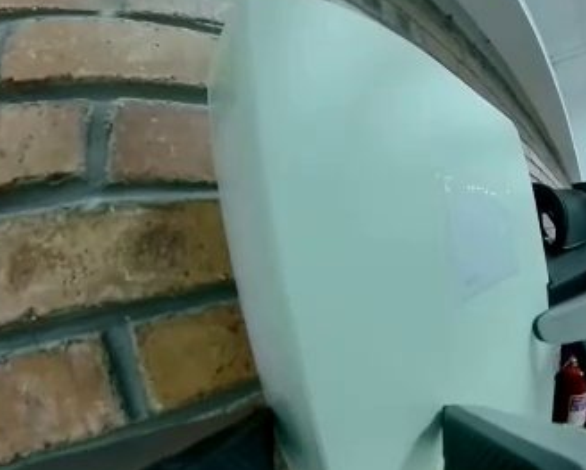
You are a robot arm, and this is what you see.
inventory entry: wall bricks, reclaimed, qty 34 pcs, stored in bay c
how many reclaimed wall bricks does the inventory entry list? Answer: 34 pcs
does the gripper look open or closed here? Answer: it looks open, with its two fingers spread apart at the bottom and right edges.
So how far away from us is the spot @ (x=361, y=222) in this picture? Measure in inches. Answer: Relative to the camera, the spot @ (x=361, y=222) sits at a depth of 2.9 inches.
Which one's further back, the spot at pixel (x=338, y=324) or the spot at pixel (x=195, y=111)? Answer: Of the spot at pixel (x=338, y=324) and the spot at pixel (x=195, y=111), the camera is farther from the spot at pixel (x=195, y=111).
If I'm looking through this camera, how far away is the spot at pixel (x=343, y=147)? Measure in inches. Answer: The spot at pixel (x=343, y=147) appears at a camera distance of 2.9 inches.
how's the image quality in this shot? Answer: it's a bit soft and distorted by a wide-angle lens, but bright enough to make things out.
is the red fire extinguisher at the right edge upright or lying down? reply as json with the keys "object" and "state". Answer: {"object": "fire extinguisher", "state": "upright"}
